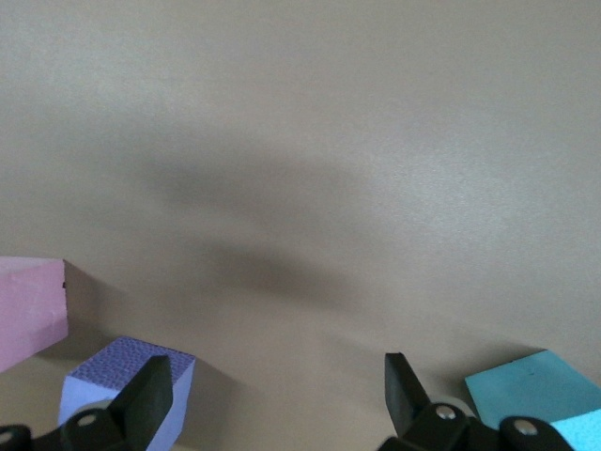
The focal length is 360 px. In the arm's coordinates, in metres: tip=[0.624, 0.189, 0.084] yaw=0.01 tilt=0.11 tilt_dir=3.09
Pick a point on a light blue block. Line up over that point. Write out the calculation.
Light blue block: at (537, 385)
Going straight down, the gripper lands at: (299, 298)
Gap right in the picture ≈ 0.146 m
Gap up in the picture ≈ -0.043 m
Picture right, in the arm's axes = (cos(yaw), sin(yaw)) = (cos(0.01), sin(0.01)) = (1.000, 0.010)
Picture up, in the arm's axes = (-sin(yaw), cos(yaw)) = (-0.010, 1.000)
Move = gap right × picture right + gap up × picture up = 0.146 × (1.000, 0.010) + (-0.043) × (-0.010, 1.000) = (0.146, -0.042) m
New position = tip + move = (0.624, 0.189) + (0.146, -0.042) = (0.770, 0.147) m
Distance to move = √(0.146² + (-0.042)²) = 0.152 m
Lined up already (within 0.02 m)? 0.152 ≥ 0.02, so no
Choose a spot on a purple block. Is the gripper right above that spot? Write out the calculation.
Purple block: at (32, 282)
Going straight down, the gripper lands at: (299, 298)
Gap right in the picture ≈ -0.175 m
Gap up in the picture ≈ 0.017 m
Picture right, in the arm's axes = (cos(yaw), sin(yaw)) = (cos(0.01), sin(0.01)) = (1.000, 0.010)
Picture up, in the arm's axes = (-sin(yaw), cos(yaw)) = (-0.010, 1.000)
Move = gap right × picture right + gap up × picture up = -0.175 × (1.000, 0.010) + 0.017 × (-0.010, 1.000) = (-0.175, 0.015) m
New position = tip + move = (0.624, 0.189) + (-0.175, 0.015) = (0.449, 0.204) m
Distance to move = √((-0.175)² + 0.015²) = 0.176 m
Lined up (within 0.02 m)? 0.176 ≥ 0.02, so no
